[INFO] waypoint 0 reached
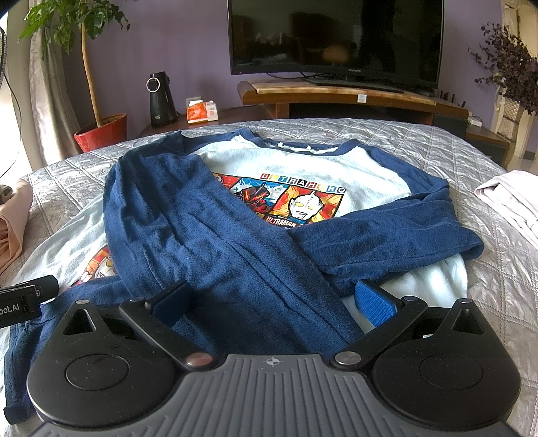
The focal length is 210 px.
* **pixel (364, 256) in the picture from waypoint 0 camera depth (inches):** 5.6
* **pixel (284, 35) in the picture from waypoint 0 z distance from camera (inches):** 29.4
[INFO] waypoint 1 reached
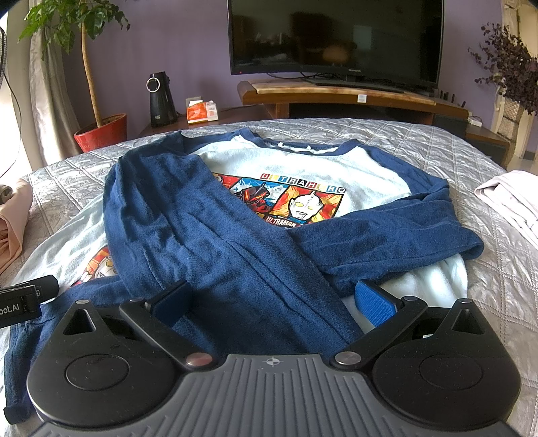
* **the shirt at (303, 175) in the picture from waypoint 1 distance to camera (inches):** 9.0
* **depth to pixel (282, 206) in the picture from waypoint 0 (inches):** 7.7
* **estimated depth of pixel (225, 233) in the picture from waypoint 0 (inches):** 6.1
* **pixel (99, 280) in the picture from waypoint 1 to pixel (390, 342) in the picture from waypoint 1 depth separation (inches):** 2.3
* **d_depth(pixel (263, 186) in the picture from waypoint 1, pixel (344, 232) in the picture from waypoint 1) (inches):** 2.5
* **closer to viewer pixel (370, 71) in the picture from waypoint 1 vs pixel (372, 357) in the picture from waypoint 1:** pixel (372, 357) in the picture from waypoint 1
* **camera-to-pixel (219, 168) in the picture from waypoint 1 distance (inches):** 9.7
